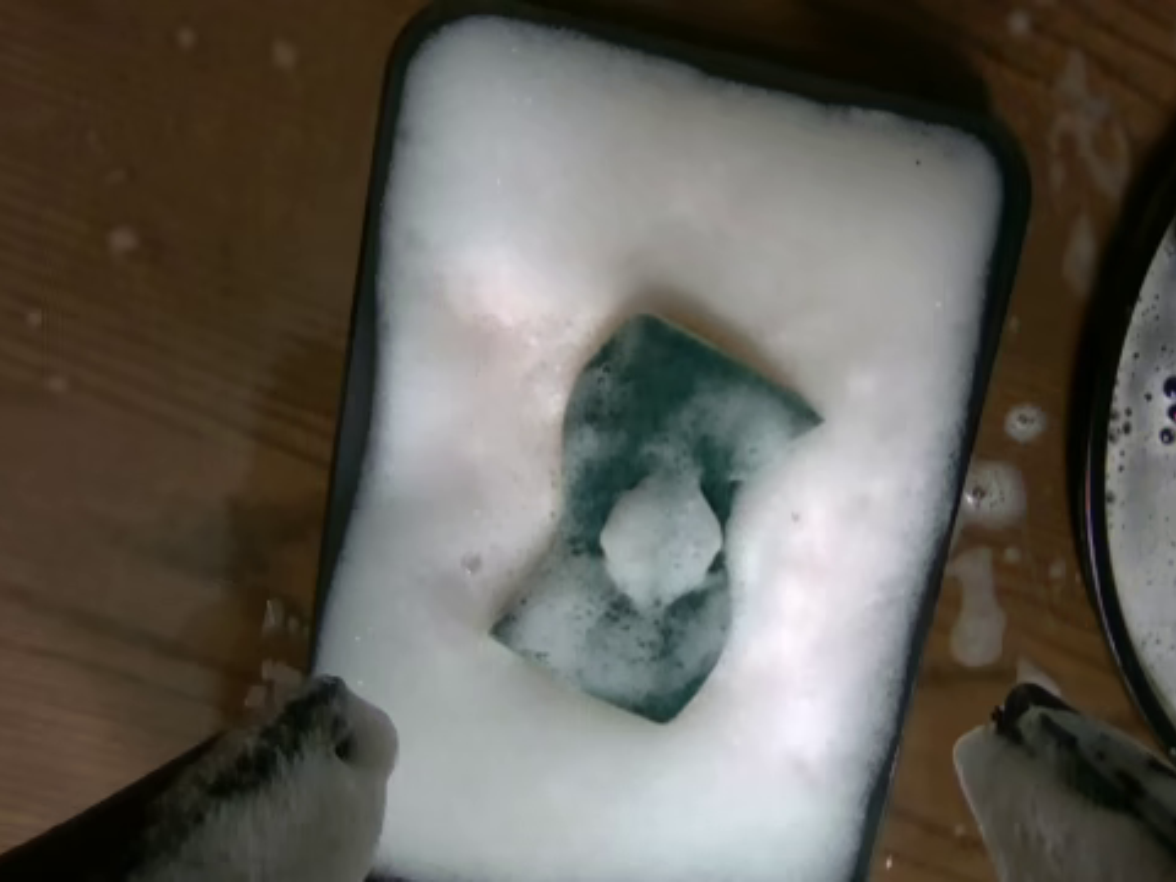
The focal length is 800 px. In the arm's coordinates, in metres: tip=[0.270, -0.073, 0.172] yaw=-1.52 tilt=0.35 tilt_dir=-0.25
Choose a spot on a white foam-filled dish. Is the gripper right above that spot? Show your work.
White foam-filled dish: pixel (616, 184)
Going straight down, the gripper lands at: (621, 491)
Offset right in the picture ≈ -0.001 m
Offset up in the picture ≈ 0.090 m
Picture right, in the arm's axes = (cos(yaw), sin(yaw)) = (cos(-1.52), sin(-1.52)) = (0.051, -0.999)
Picture up, in the arm's axes = (-sin(yaw), cos(yaw)) = (0.999, 0.051)
Move = offset right × picture right + offset up × picture up = -0.001 × (0.051, -0.999) + 0.090 × (0.999, 0.051) = (0.090, 0.006) m
Target = tip + move = (0.270, -0.073) + (0.090, 0.006) = (0.360, -0.067) m
Length of the move = √(0.090² + 0.006²) = 0.090 m
Lined up (within 0.02 m)? 0.090 ≥ 0.02, so no
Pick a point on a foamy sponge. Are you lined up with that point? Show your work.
Foamy sponge: pixel (682, 420)
Going straight down, the gripper lands at: (621, 491)
Offset right in the picture ≈ 0.018 m
Offset up in the picture ≈ 0.022 m
Picture right, in the arm's axes = (cos(yaw), sin(yaw)) = (cos(-1.52), sin(-1.52)) = (0.051, -0.999)
Picture up, in the arm's axes = (-sin(yaw), cos(yaw)) = (0.999, 0.051)
Move = offset right × picture right + offset up × picture up = 0.018 × (0.051, -0.999) + 0.022 × (0.999, 0.051) = (0.023, -0.017) m
Target = tip + move = (0.270, -0.073) + (0.023, -0.017) = (0.293, -0.090) m
Length of the move = √(0.023² + (-0.017)²) = 0.029 m
Lined up (within 0.02 m)? 0.029 ≥ 0.02, so no
